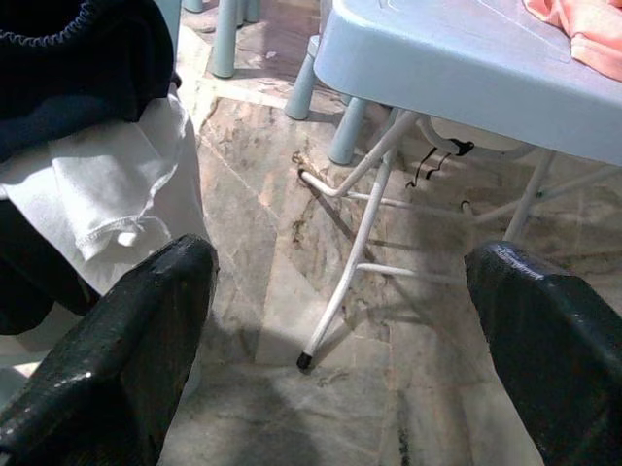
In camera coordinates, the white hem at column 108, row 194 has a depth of 266 mm.
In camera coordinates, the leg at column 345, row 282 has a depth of 851 mm.
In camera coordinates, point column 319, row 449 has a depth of 772 mm.
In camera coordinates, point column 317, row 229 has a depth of 1077 mm.
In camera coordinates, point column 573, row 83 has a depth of 218 mm.
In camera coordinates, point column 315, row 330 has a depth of 846 mm.
